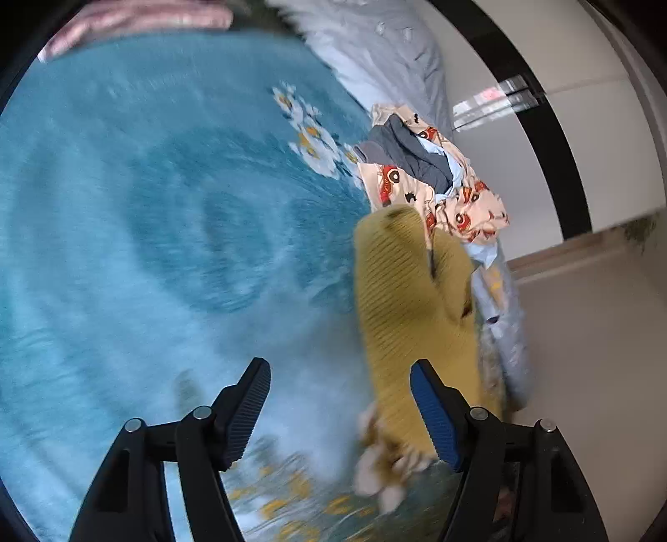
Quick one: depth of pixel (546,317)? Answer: 203.5 cm
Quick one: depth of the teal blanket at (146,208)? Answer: 13.0 cm
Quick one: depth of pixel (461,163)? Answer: 45.6 cm
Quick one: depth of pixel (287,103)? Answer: 28.1 cm
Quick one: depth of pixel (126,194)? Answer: 12.0 cm
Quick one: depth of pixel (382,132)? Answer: 40.3 cm
